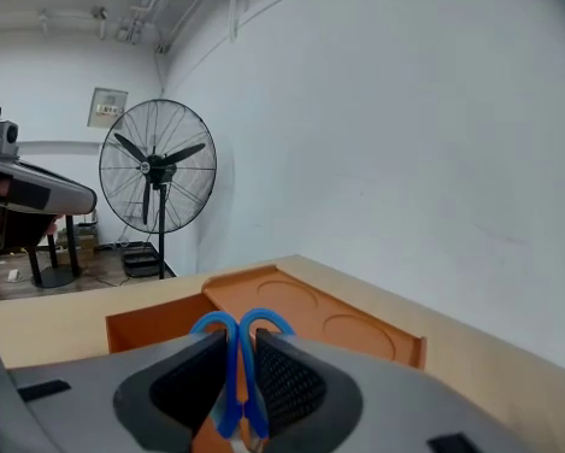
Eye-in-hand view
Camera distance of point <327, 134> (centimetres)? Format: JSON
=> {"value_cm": 58.3}
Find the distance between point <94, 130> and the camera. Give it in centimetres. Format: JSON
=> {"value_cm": 129.2}
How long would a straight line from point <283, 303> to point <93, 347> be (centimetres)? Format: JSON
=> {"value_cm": 24.7}
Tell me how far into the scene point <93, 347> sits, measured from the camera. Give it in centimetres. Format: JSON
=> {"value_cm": 11.5}
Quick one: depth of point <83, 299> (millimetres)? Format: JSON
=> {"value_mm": 176}
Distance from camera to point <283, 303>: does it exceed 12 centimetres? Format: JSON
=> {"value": true}
